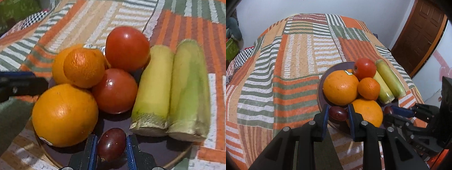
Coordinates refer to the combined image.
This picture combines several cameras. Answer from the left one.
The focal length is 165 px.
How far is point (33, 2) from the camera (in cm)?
124.2
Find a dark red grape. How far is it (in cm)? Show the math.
Pixel: (111, 144)
Edge pixels: (111, 128), (111, 161)
Span in pixels = 161 - 128 = 33 px
True span ≈ 2.5 cm
Distance = focal length × true span / span in pixels = 165 × 2.5 / 33 = 12.5 cm
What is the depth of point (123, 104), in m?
0.155
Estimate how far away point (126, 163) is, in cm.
13.0
